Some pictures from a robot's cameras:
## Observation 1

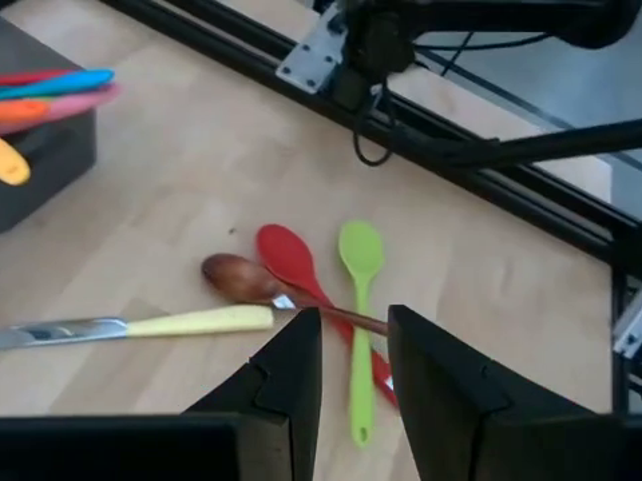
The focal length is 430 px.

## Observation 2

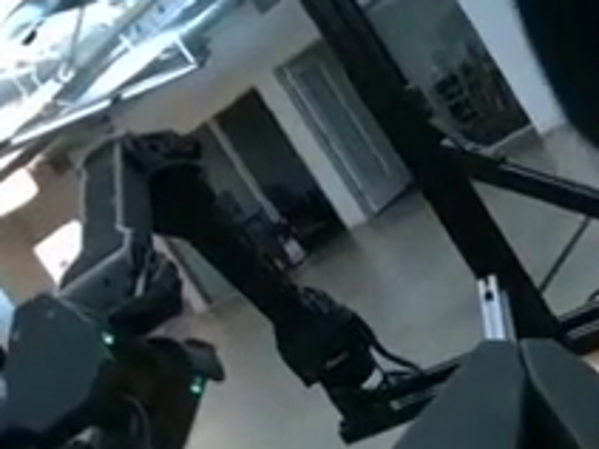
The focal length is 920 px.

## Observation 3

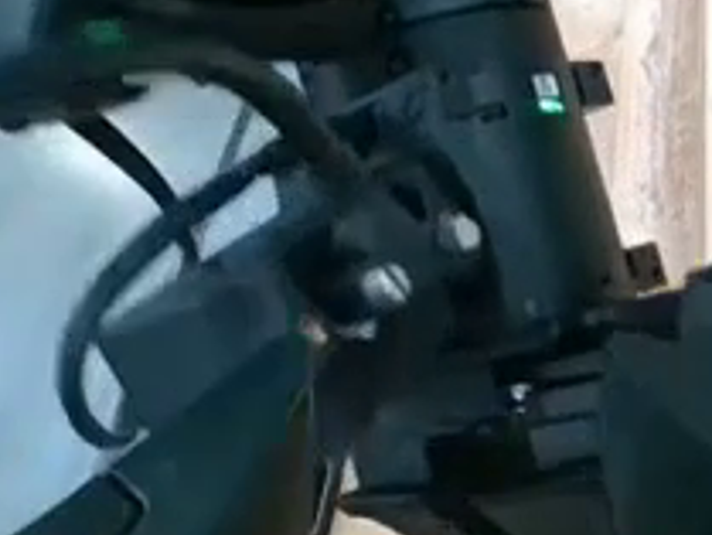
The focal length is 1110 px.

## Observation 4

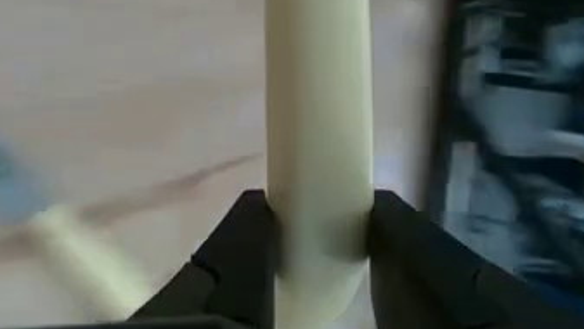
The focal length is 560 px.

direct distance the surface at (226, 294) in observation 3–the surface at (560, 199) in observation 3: 6.3 centimetres
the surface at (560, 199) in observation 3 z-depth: 20.2 centimetres
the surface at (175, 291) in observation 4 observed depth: 6.9 centimetres
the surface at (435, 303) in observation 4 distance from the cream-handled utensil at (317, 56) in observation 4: 4.4 centimetres
